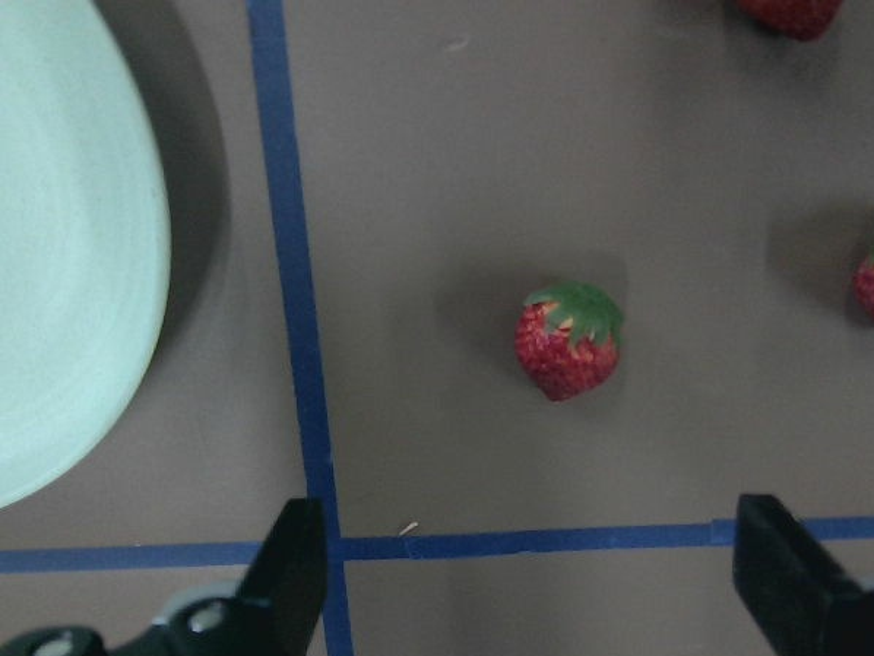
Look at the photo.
Give the horizontal offset in the image from the fingertips to the plate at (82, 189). Tell me briefly. Answer: Best guess: 121 mm left.
how far forward must the claw go to be level with the plate
Tell me briefly. Answer: That'd be 41 mm.
